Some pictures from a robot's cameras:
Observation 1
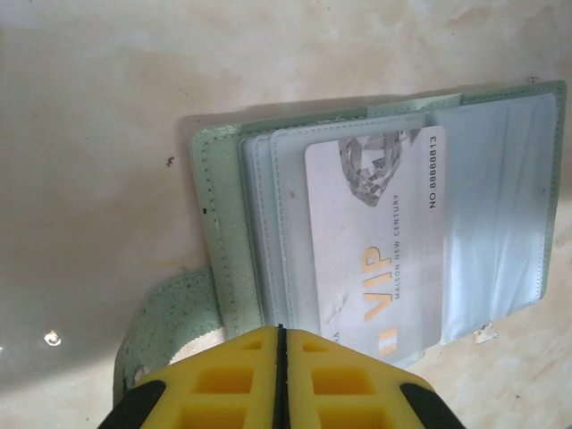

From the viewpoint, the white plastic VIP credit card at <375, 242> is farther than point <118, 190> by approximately 2.6cm.
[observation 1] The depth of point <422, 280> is 13.4cm.
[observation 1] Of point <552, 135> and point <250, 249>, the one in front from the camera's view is point <250, 249>.
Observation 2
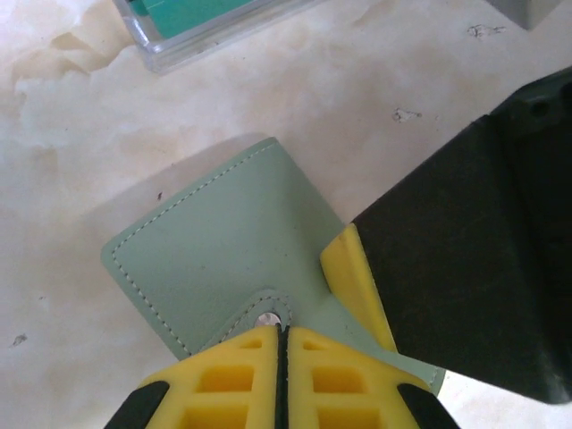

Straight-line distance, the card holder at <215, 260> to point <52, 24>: 12.5cm.
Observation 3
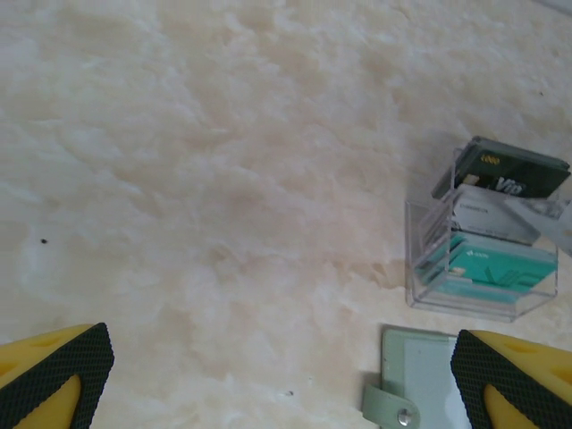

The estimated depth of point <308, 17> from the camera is 36.3cm.
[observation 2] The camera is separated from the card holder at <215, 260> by 10.5cm.
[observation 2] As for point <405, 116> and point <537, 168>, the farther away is point <405, 116>.
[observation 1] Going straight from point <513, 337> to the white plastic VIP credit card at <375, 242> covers 12.1cm.
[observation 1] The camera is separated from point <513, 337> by 18.2cm.
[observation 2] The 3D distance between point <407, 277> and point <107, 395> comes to 12.4cm.
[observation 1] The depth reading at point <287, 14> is 10.2cm.
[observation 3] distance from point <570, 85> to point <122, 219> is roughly 54.3cm
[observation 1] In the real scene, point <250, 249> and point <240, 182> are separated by 2.1cm, point to point.
